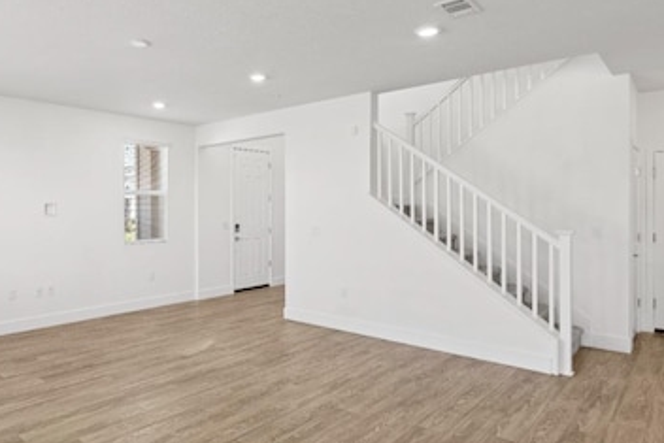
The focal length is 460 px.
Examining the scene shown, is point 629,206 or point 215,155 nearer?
point 629,206

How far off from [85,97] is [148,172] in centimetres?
173

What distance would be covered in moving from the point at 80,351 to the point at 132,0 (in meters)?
3.43

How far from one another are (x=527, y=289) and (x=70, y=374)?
4.68 meters

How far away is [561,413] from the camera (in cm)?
360

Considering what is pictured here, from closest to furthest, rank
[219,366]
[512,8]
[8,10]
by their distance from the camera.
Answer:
[8,10] < [512,8] < [219,366]

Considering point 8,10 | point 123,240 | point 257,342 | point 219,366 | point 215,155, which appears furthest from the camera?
point 215,155

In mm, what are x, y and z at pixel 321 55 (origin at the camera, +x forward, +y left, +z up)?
(4060, 128, 1453)

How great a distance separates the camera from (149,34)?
3284 millimetres

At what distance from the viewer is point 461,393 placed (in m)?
3.87

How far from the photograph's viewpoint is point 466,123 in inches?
244

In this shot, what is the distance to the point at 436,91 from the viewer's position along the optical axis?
6.77m

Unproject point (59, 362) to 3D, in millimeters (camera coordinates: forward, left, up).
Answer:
(3974, 2569, -1334)

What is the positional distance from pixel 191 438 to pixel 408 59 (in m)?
3.54

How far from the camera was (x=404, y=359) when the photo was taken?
4655 mm

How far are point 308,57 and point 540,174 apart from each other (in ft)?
10.0

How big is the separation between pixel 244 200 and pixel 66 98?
140 inches

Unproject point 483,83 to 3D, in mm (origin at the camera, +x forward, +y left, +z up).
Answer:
(6066, -1761, 1690)

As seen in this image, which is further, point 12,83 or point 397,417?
point 12,83

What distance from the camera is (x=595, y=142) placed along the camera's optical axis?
5.35 metres

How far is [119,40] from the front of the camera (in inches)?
132

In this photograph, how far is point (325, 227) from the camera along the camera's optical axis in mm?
5857

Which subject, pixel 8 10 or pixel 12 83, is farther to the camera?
pixel 12 83
